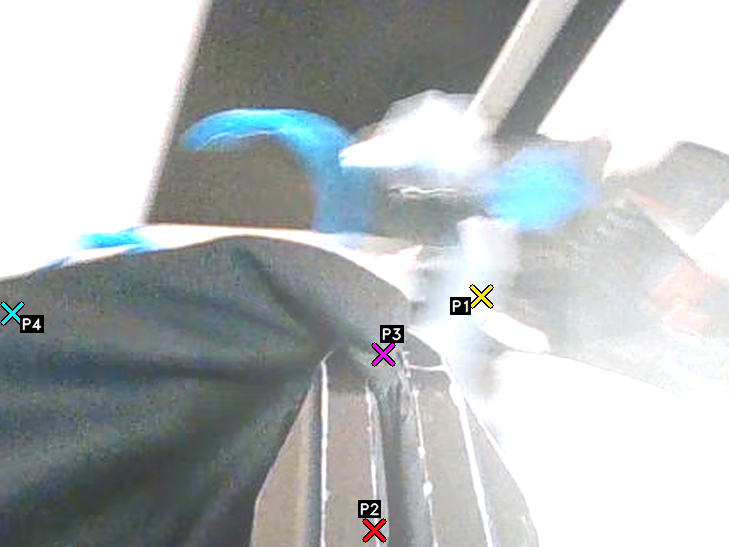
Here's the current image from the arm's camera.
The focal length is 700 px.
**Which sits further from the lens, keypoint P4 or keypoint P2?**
keypoint P4

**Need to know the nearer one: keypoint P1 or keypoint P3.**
keypoint P3

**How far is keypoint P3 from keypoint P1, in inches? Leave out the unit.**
2.9

